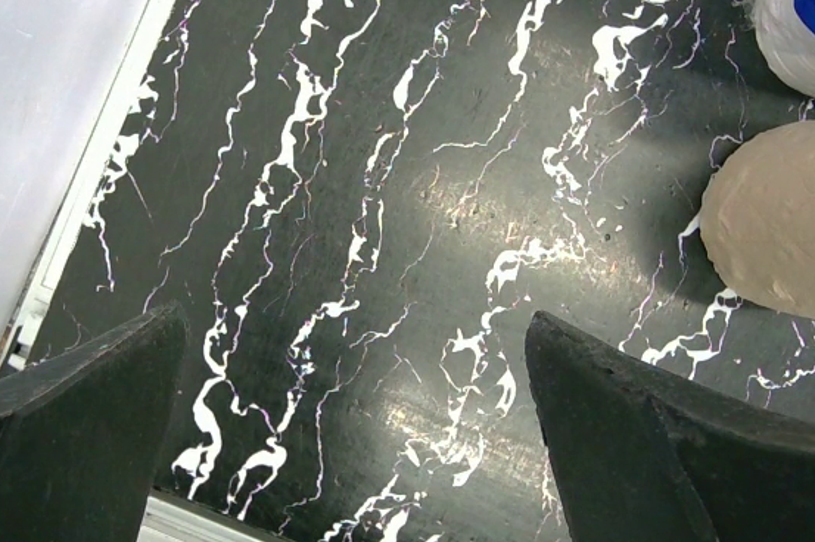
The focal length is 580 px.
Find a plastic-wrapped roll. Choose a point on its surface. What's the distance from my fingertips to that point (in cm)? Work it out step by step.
Where the fingertips would meet: pixel (352, 321), depth ≈ 14.9 cm
Plastic-wrapped roll: pixel (771, 214), depth ≈ 29.4 cm
Ahead = object depth - fingertip depth = 29.4 - 14.9 = 14.5 cm
Right of the fingertips ≈ 21.4 cm
Down from the fingertips ≈ -3.6 cm
Straight-line distance = √(ahead² + right² + down²) = √(14.5² + 21.4² + (-3.6)²) = 26.1 cm
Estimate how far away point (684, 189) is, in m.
0.354
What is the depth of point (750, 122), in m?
0.354
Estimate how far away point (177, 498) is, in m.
0.353
